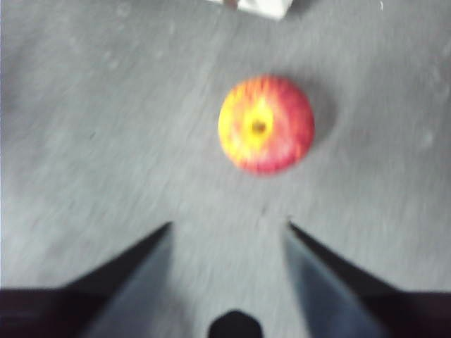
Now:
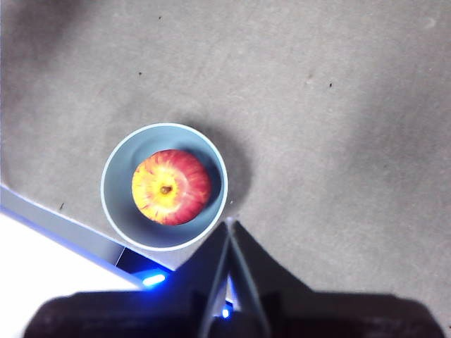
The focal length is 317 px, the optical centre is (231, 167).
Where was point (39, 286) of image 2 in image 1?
out of view
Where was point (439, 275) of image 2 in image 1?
out of view
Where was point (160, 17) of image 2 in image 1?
[92, 134]
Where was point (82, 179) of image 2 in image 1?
hidden
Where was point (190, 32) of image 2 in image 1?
[125, 153]
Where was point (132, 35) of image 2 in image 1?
[64, 157]
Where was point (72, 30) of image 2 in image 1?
[5, 152]
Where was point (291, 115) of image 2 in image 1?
[241, 260]
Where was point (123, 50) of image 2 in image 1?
[55, 175]
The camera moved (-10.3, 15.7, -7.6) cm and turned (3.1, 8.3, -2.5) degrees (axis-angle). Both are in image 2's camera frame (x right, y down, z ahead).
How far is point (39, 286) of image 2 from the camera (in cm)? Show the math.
Match in image 1: out of view, so can't triangulate
Depth by eye ~ 35.7 cm
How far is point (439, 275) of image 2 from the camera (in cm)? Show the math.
Match in image 1: out of view, so can't triangulate
Depth by eye ~ 31.9 cm
